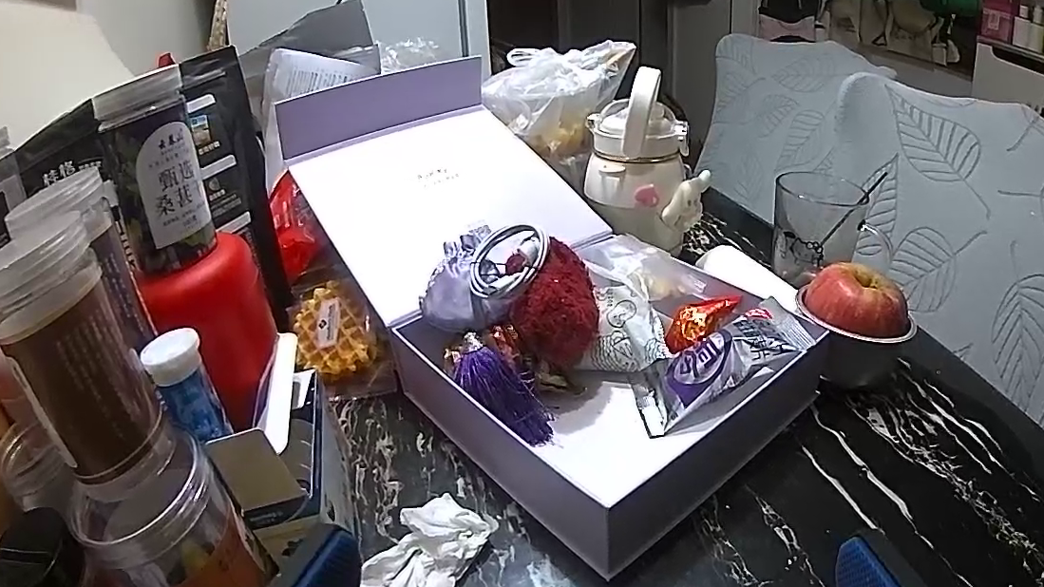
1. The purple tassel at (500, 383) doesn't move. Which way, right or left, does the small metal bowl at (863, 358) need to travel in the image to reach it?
left
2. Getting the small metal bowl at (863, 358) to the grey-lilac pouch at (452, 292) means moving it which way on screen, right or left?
left
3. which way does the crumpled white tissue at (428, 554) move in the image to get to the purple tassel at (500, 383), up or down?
up
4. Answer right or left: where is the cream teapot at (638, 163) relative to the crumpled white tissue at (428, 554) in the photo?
right
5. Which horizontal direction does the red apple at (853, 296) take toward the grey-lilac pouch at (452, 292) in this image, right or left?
left
